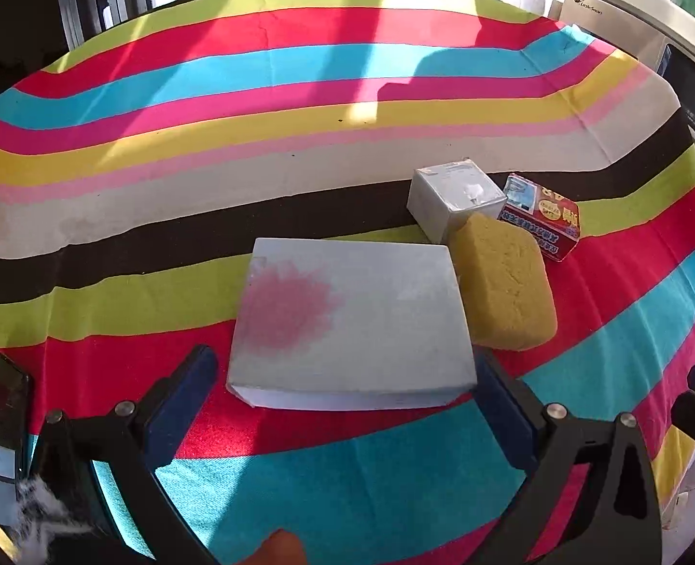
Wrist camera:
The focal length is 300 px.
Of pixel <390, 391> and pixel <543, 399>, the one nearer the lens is pixel <390, 391>.
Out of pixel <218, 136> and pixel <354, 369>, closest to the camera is pixel <354, 369>.
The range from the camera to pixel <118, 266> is 6.1 in.
